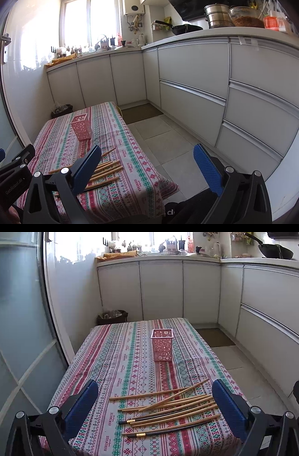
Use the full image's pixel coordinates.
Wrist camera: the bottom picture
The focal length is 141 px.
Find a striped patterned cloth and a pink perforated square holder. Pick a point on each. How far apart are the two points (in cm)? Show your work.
Striped patterned cloth: at (119, 366), depth ~ 50.8 cm
Pink perforated square holder: at (162, 344), depth ~ 47.9 cm
Difference in the image plane ~ 17.7 cm
Depth difference = 50.8 - 47.9 = 2.9 cm
Distance = sqrt(difference in the image plane**2 + depth difference**2) = sqrt(17.7**2 + 2.9**2) = 17.9 cm
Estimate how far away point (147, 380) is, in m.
0.437
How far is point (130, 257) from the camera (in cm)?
107.4
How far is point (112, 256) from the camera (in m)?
1.247
